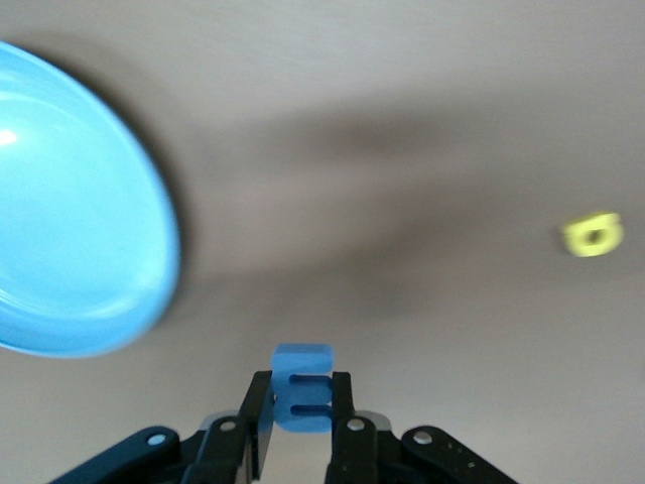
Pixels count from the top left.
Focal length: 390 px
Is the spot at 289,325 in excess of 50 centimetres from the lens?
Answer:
no
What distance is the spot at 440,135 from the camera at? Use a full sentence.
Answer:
The spot at 440,135 sits 21.7 centimetres from the camera.
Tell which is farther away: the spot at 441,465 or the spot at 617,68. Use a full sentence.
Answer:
As for the spot at 441,465 and the spot at 617,68, the farther away is the spot at 617,68.
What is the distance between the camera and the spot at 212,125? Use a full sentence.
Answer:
Relative to the camera, the spot at 212,125 sits at a depth of 22.1 centimetres.
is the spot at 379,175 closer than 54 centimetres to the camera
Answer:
yes
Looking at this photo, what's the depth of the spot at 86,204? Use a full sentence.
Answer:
The camera sees the spot at 86,204 at a depth of 23.9 centimetres.
